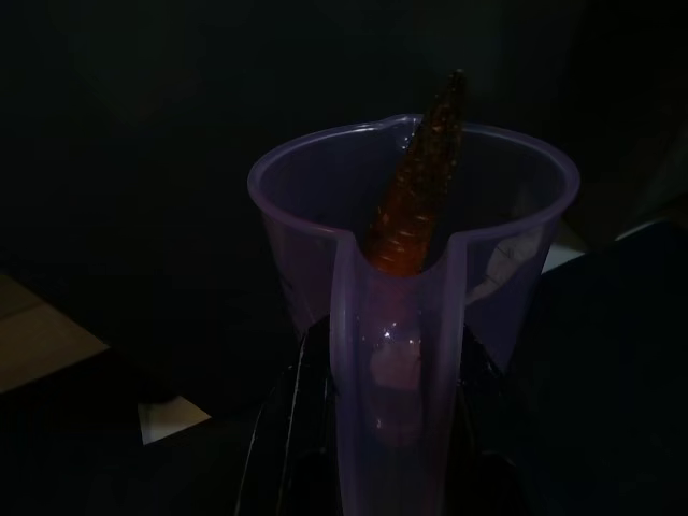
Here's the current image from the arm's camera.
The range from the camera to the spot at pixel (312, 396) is 7 cm.
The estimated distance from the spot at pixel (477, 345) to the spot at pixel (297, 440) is 3 cm.
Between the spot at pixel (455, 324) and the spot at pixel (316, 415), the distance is 3 cm.
